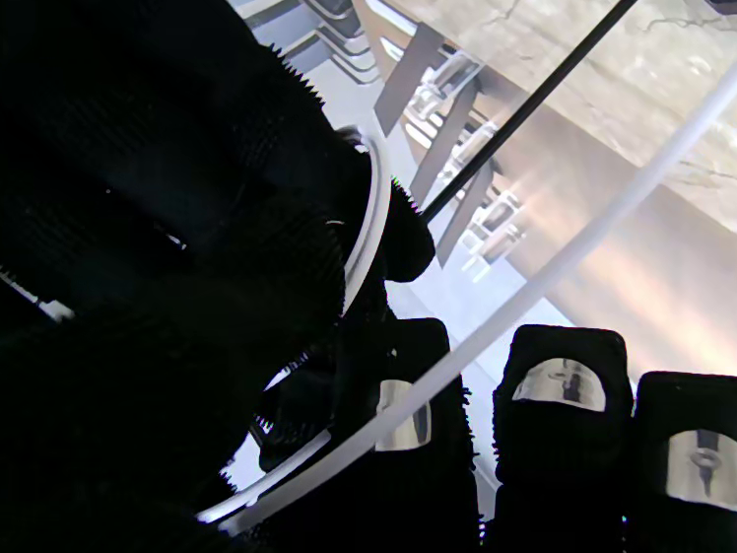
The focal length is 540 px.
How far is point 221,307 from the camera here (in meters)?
0.069

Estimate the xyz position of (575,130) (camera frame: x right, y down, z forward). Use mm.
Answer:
(195, -136, 493)

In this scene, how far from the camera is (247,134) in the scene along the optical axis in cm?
10.7

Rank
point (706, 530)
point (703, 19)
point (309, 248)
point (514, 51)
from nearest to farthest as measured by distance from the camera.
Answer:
point (706, 530), point (309, 248), point (703, 19), point (514, 51)

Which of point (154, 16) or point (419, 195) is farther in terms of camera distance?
point (419, 195)

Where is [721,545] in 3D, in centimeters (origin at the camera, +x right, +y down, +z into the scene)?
(4.4, 3.4, 6.1)

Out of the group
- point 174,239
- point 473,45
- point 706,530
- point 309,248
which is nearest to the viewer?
point 706,530

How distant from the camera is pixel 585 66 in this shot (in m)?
0.371

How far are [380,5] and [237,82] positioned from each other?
700 millimetres

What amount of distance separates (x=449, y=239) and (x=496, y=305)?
85 millimetres

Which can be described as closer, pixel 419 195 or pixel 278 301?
pixel 278 301

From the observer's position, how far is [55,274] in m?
0.102

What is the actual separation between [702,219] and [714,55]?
19.6 centimetres

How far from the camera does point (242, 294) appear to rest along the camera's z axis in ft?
0.240

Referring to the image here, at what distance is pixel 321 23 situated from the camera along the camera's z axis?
80.0cm

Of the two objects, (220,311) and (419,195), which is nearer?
(220,311)

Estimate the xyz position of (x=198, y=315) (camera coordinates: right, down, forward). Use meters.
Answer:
(-0.020, 0.005, 0.067)

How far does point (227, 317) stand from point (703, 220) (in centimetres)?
44.7

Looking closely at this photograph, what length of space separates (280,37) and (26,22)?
2.642ft

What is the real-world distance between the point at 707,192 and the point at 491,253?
0.197m

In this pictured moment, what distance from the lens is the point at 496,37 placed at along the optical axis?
46.9 cm

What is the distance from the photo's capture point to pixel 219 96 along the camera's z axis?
104mm

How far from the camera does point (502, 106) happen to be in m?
0.565
